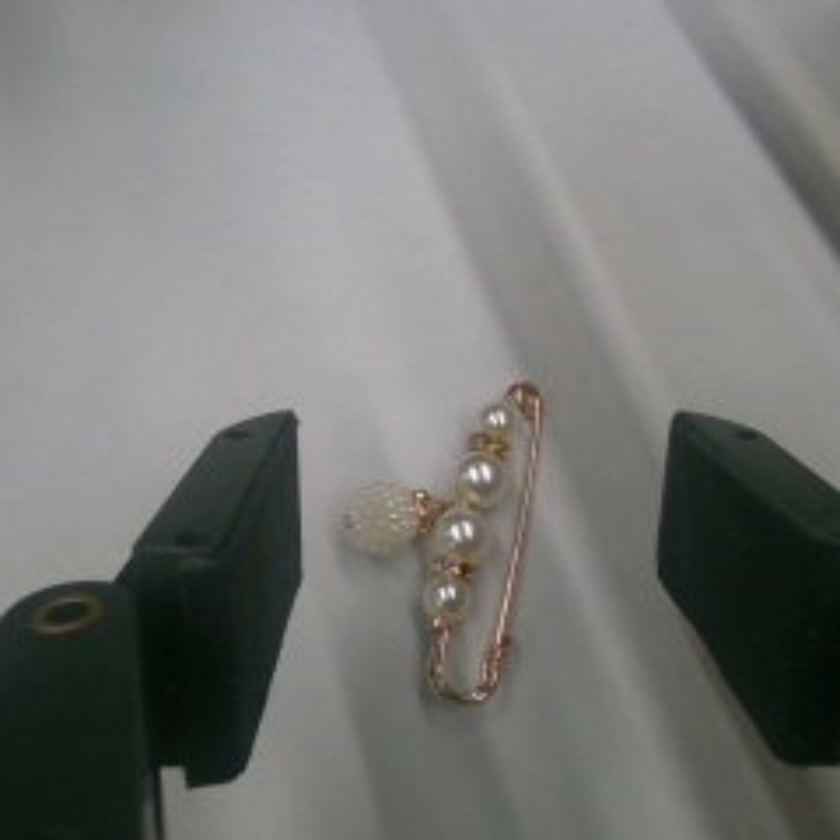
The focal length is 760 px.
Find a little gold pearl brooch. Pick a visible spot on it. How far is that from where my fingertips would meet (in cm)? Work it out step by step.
Where the fingertips would meet: at (461, 464), depth ~ 11.2 cm
Little gold pearl brooch: at (393, 516), depth ~ 13.0 cm
Ahead = object depth - fingertip depth = 13.0 - 11.2 = 1.8 cm
Right of the fingertips ~ -1.0 cm
Down from the fingertips ~ 1.0 cm
Total distance = sqrt(ahead**2 + right**2 + down**2) = sqrt(1.8**2 + (-1.0)**2 + 1.0**2) = 2.3 cm
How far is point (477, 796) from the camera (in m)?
0.115
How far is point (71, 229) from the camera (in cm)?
16.0
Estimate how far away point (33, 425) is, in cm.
14.1
